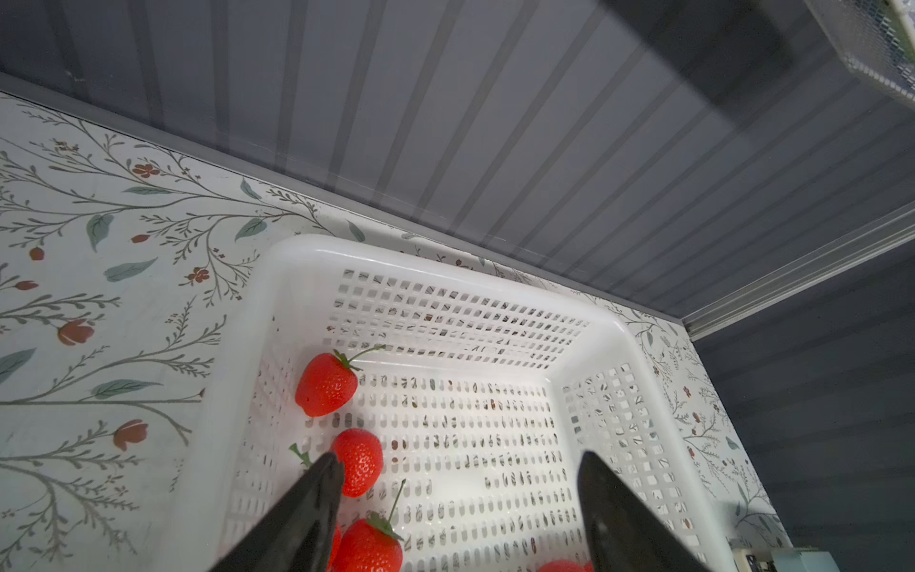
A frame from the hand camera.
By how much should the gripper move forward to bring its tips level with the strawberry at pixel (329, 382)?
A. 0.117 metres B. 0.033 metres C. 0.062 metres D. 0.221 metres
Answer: A.
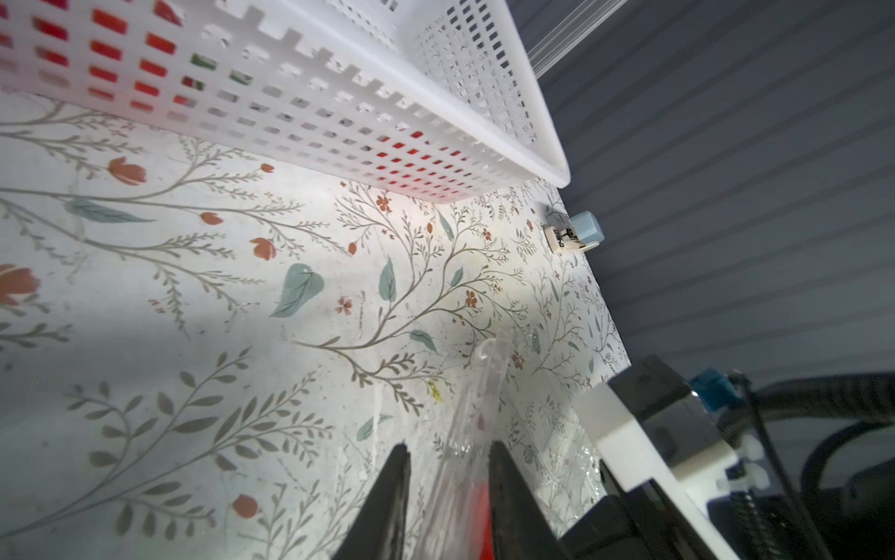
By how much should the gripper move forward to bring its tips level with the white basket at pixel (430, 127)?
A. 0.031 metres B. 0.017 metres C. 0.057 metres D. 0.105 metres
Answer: D.
